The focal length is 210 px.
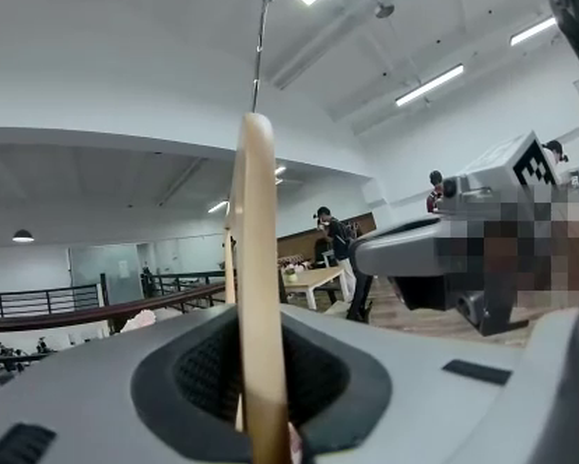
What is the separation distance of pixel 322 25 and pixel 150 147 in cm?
255.3

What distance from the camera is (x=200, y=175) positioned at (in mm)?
4700

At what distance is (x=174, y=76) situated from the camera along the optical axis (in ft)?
4.917

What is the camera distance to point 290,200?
236.39 inches

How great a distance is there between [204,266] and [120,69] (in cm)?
558.3

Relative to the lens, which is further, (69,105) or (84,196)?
(84,196)

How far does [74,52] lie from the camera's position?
77.5 cm

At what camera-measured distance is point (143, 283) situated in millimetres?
5134

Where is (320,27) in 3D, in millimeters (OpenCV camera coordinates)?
(534, -2515, 1952)

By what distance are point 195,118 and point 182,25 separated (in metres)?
1.272

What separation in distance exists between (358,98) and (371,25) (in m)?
1.498

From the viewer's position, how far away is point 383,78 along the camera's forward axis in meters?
3.052

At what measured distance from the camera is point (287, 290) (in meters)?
2.366

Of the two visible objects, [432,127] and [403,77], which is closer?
[403,77]

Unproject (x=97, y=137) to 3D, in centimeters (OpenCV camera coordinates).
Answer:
(-134.3, -64.3, 100.5)

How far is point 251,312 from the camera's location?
0.249ft

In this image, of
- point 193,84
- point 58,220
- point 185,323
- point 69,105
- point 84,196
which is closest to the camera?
point 185,323

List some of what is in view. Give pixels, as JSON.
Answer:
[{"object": "hanger", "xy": [255, 263]}]
